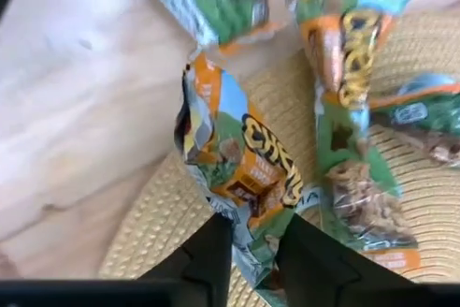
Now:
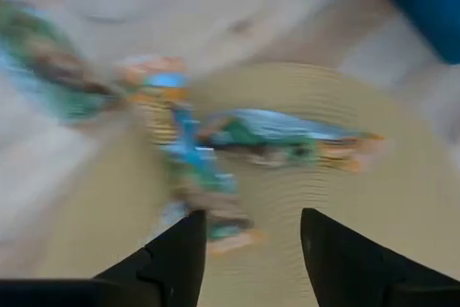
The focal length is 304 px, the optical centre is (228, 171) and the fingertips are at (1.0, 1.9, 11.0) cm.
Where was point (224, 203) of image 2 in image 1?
[384, 207]
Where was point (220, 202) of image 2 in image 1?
[379, 205]
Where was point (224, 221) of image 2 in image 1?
[378, 233]
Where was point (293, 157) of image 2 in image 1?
out of view
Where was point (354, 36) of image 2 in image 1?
out of view
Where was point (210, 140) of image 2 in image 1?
[393, 114]
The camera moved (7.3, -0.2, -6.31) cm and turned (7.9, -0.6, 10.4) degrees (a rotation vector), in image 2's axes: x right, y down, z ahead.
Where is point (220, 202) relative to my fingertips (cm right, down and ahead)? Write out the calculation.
In image 1: (379, 205)
Lens distortion: small
Without the rotation = (379, 205) rotated by (-7.9, 0.6, -10.4) degrees = (394, 219)
Parallax in x = 394 - 220 = 174 px
Pixels from centre = 394 - 228 = 166 px
Depth = (focal length · move right - pixels from centre · move ahead) / parallax = (304 · 7.3 - 166 · (-6.31)) / 174 = (2219.2 - (-1047.46)) / 174 = 3266.66 / 174 = 18.8 cm
Right of the camera = (x - centre x) · depth / focal length = (220 - 228) · 18.8 / 304 = -0.5 cm
Down from the camera = (y - centre y) · depth / focal length = (202 - 171) · 18.8 / 304 = 1.9 cm
From the fingertips = (right, down, depth) - fingertips = (-0.5, 1.9, 18.8) - (1.0, 1.9, 11.0) = (-1.5, 0.0, 7.8) cm
Between the fingers? no
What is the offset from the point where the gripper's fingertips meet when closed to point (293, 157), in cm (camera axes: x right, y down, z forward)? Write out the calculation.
In image 1: out of view, so can't triangulate
Depth by eye ≈ 19.9 cm
Right of the camera = (x - centre x) · depth / focal length = (293 - 228) · 19.9 / 304 = 4.3 cm
Down from the camera = (y - centre y) · depth / focal length = (157 - 171) · 19.9 / 304 = -0.9 cm
From the fingertips = (right, down, depth) - fingertips = (4.3, -0.9, 19.9) - (1.0, 1.9, 11.0) = (3.3, -2.8, 8.9) cm
Between the fingers? no
